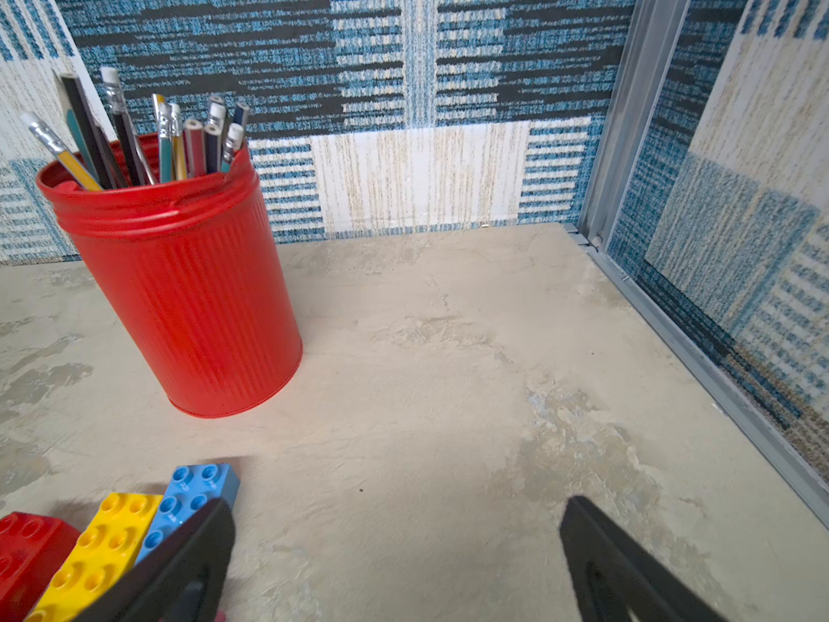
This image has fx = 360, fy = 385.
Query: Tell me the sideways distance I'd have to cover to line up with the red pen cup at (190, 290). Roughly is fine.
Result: About 12 cm left.
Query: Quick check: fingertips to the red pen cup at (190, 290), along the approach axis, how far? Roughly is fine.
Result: About 12 cm along the axis.
